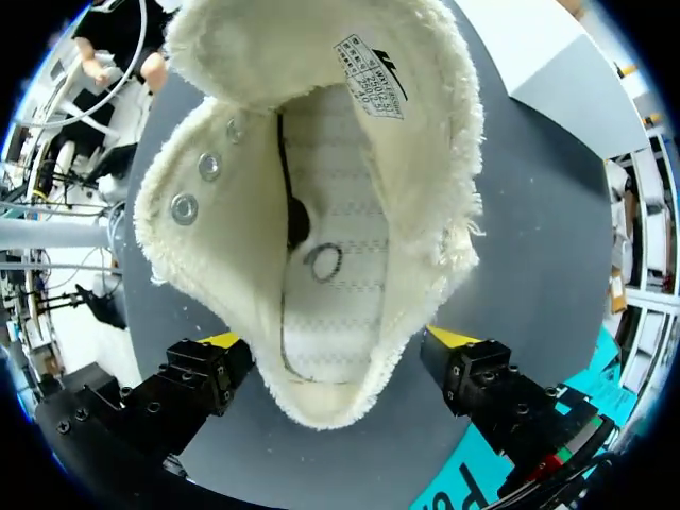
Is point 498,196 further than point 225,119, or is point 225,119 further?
point 498,196

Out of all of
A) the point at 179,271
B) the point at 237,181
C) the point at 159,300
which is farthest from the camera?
the point at 159,300

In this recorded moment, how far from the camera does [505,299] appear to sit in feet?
0.494

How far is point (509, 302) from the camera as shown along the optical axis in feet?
0.495

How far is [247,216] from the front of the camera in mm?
92

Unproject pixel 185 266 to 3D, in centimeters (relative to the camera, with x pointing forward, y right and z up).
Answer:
(6.2, -5.2, -0.5)

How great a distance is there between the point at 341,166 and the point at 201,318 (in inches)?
6.06

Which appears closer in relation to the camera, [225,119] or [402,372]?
[225,119]

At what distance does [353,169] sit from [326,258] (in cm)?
6.3

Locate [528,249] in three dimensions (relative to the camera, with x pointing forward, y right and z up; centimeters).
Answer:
(15.0, 16.9, 0.3)

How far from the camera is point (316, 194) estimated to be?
0.139 meters

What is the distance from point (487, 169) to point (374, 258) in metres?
0.123

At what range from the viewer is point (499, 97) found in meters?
0.147

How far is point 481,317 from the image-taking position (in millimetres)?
150

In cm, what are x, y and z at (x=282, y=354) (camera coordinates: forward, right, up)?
(13.4, -3.9, -6.7)

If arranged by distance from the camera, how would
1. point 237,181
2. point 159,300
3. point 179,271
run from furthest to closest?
point 159,300 → point 237,181 → point 179,271

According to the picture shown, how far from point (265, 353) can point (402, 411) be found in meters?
0.136

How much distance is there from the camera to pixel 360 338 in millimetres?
136

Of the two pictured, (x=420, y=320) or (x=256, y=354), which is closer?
(x=420, y=320)

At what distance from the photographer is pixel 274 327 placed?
12.0 cm

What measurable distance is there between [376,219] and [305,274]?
2.27 inches

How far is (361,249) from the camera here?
140 millimetres
